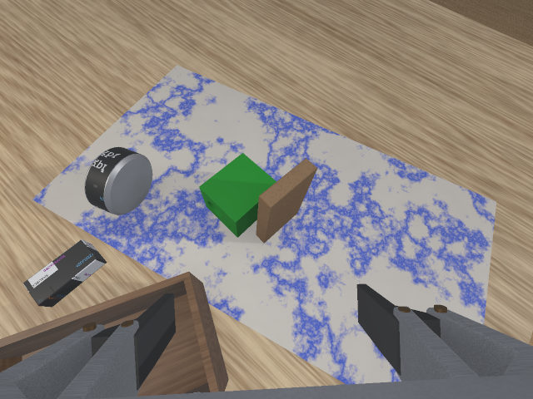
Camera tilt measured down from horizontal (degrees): 64°
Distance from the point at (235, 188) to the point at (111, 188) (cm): 14.3 centimetres
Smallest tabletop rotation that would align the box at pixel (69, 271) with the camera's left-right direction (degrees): 48°
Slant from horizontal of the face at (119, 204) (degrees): 90°
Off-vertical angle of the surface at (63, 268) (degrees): 90°
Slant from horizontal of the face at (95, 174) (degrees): 22°
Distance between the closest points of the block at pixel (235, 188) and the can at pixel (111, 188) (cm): 8.6 centimetres
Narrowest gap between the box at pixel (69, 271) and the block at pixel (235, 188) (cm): 14.5 centimetres
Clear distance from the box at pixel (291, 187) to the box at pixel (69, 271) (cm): 19.6 centimetres
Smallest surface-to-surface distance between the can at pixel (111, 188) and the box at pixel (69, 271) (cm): 4.3 centimetres
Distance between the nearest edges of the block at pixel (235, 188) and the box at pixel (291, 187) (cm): 1.5 centimetres
